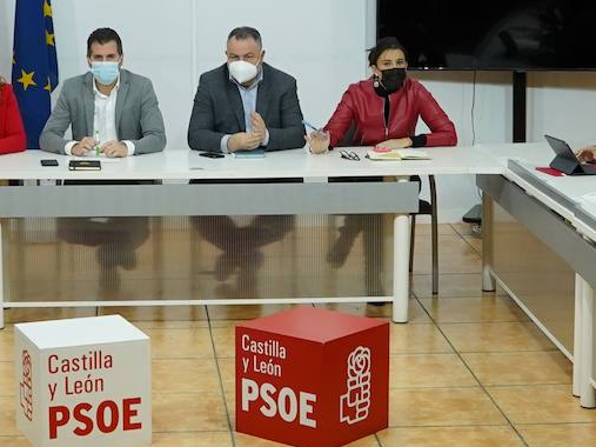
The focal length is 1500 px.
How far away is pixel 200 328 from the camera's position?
22.1 ft

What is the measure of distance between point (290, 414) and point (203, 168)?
1870mm

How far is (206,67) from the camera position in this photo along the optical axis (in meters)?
8.73

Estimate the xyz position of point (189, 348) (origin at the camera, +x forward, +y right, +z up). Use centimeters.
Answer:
(639, -46, -53)

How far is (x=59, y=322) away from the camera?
5.20 metres

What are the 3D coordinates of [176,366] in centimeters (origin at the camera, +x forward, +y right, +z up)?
(612, -50, -58)

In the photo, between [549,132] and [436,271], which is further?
[549,132]

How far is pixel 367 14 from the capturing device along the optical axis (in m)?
8.76

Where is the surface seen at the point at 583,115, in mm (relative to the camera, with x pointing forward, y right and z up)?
(9089, 1725, 652)

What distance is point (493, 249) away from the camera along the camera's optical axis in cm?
733

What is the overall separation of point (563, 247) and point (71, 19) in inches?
152

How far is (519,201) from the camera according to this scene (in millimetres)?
6583

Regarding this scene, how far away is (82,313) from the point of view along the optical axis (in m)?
6.90

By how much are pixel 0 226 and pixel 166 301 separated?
2.75 feet

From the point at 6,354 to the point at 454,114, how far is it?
372 centimetres

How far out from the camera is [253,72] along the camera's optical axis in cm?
710

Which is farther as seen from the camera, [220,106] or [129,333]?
[220,106]

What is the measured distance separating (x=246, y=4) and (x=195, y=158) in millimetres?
1940

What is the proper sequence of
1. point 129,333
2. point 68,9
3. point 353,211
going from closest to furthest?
point 129,333, point 353,211, point 68,9

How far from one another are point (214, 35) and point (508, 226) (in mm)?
2518

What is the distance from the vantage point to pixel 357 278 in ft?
22.7

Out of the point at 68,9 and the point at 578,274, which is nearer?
the point at 578,274

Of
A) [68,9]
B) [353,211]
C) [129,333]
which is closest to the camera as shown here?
[129,333]
